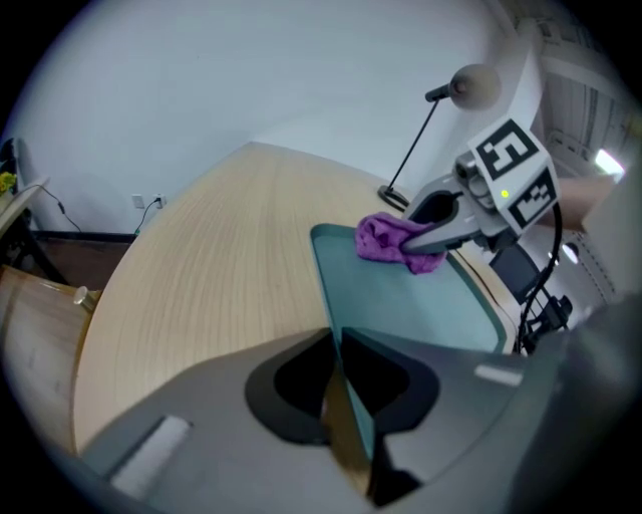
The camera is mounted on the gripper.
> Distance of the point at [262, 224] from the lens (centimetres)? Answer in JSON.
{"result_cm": 18.4}
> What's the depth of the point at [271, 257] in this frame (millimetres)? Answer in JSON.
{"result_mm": 149}
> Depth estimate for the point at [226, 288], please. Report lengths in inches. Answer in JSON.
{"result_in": 4.3}
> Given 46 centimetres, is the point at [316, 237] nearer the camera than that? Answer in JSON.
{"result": true}
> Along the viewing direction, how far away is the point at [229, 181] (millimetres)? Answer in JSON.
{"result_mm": 241}
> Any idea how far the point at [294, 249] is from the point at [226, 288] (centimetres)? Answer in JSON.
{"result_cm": 8.3}
